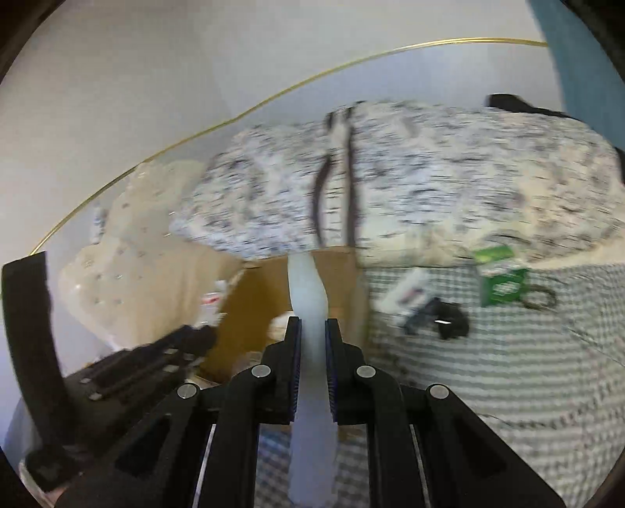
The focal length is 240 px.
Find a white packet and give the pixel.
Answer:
(406,293)

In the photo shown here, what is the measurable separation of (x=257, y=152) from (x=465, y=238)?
71.0 cm

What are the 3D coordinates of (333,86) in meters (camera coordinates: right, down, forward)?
(0.110, -0.929, 1.024)

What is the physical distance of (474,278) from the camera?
15.56 inches

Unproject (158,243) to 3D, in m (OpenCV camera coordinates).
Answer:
(-0.802, -0.098, 1.068)

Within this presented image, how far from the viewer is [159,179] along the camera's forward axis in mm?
1093

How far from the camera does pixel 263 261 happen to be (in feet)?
1.506

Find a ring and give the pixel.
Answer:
(541, 299)

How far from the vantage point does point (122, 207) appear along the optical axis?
3.074 feet

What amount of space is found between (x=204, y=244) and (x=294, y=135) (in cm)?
57.0

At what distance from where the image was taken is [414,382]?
0.296m

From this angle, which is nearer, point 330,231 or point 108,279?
point 330,231

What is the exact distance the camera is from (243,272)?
0.450 m

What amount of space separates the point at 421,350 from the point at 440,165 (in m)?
0.383

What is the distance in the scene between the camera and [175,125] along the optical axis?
3.872ft

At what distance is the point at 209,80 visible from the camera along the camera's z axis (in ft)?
4.186

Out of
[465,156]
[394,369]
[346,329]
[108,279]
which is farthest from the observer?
[108,279]

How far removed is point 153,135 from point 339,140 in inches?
47.73

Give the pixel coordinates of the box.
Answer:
(250, 305)

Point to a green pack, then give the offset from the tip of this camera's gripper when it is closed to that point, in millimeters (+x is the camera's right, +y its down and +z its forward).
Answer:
[498, 274], offset (292, -18, 168)

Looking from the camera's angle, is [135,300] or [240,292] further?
[135,300]
